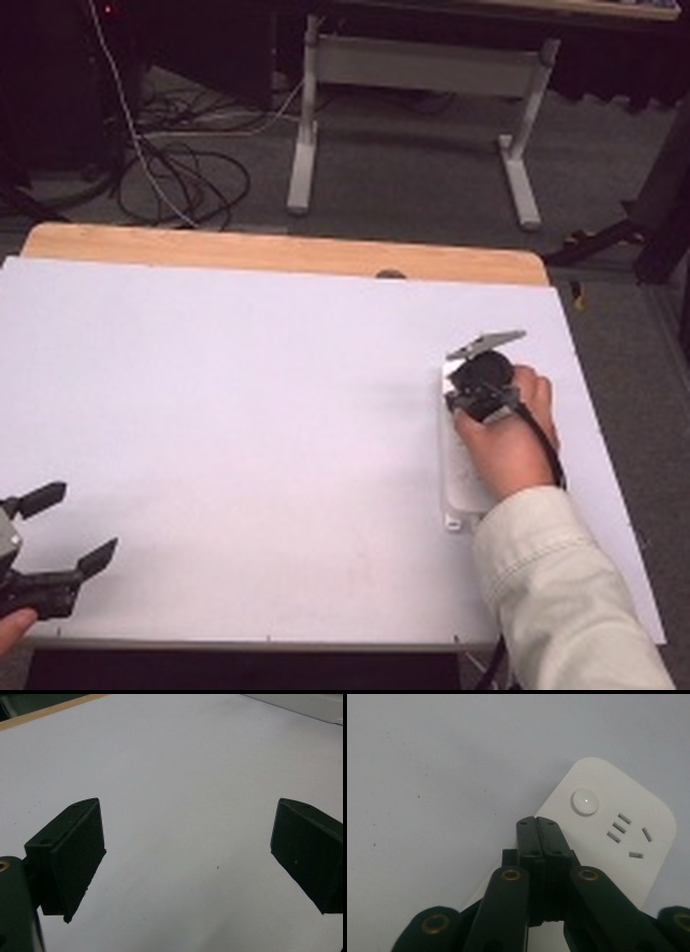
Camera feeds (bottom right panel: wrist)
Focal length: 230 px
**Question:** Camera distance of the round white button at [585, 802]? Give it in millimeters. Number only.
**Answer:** 122

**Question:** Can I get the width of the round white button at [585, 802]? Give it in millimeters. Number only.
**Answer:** 15

